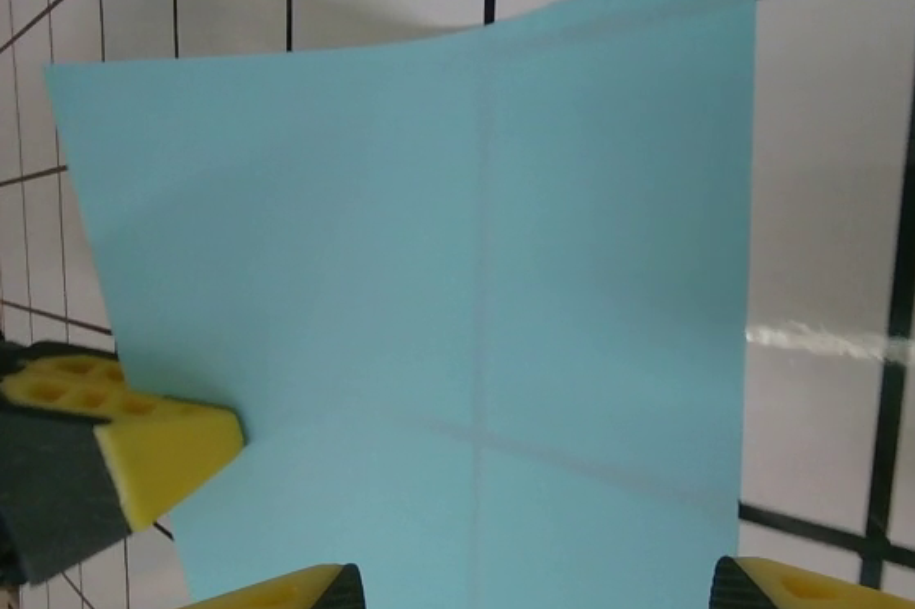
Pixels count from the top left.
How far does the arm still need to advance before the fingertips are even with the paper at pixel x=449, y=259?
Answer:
About 10.6 cm, forward only.
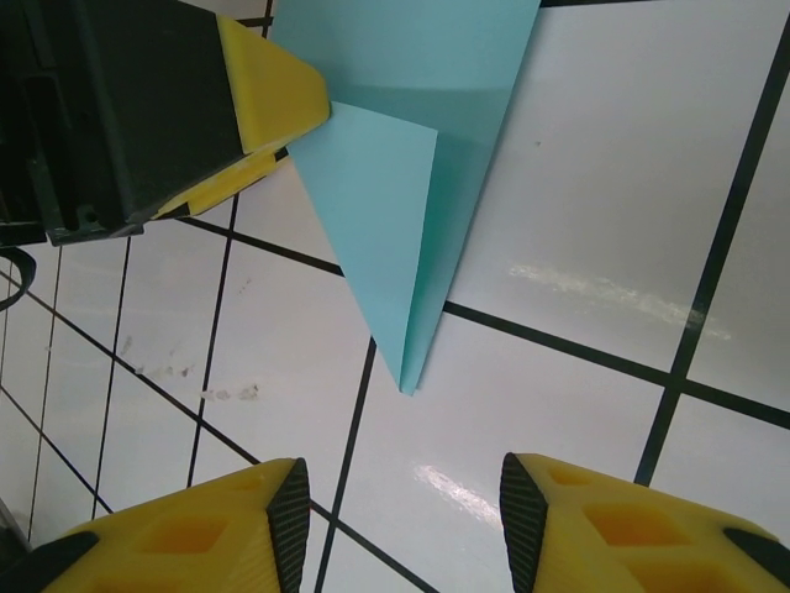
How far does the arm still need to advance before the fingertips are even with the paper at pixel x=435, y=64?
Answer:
About 12.1 cm, forward only.
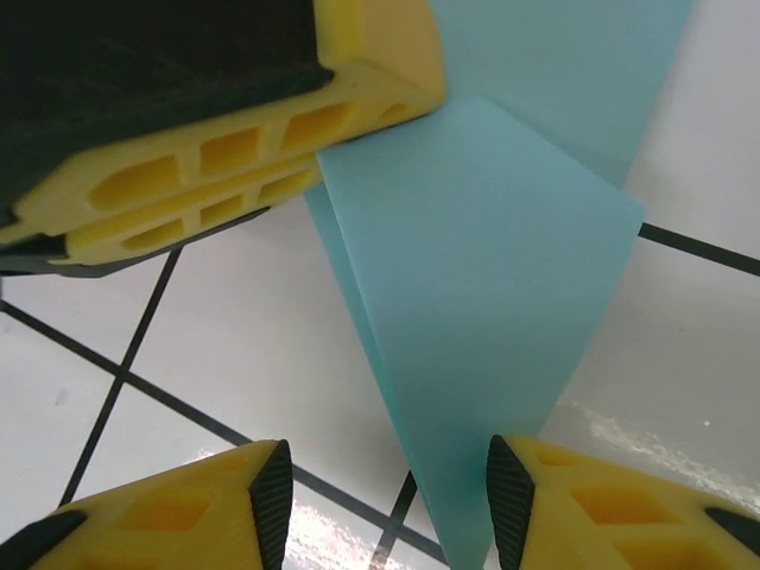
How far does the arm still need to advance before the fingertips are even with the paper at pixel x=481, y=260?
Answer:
About 1.8 cm, forward only.
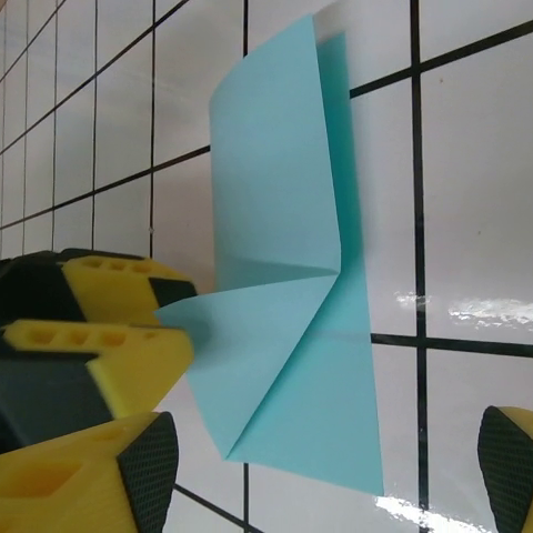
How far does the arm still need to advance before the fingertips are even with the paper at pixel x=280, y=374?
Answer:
About 9.5 cm, forward only.
